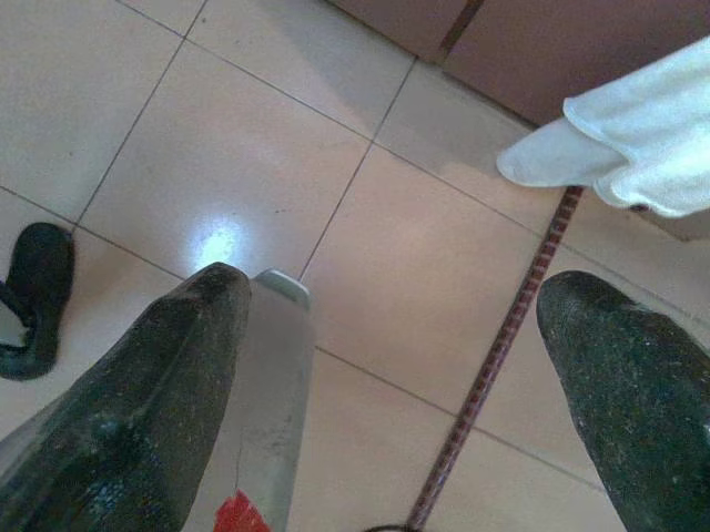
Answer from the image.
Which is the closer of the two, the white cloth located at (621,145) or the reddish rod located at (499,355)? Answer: the white cloth
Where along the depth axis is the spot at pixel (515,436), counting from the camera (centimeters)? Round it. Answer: 66 centimeters
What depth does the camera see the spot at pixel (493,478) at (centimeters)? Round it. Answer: 65 centimeters
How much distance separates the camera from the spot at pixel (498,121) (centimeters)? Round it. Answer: 67 centimeters
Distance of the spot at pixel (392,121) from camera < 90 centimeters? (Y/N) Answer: Y
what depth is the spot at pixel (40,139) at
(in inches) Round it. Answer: 23 inches
